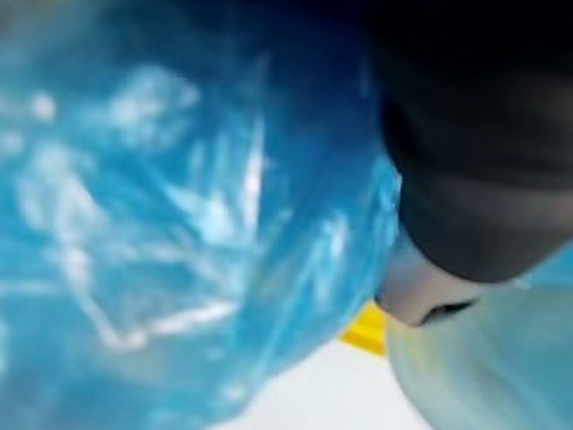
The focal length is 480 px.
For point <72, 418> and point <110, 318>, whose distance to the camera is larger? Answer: Point <72, 418>
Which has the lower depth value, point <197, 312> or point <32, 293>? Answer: Point <32, 293>
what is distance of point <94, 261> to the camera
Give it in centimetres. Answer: Approximately 7.4 centimeters
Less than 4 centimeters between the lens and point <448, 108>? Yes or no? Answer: No
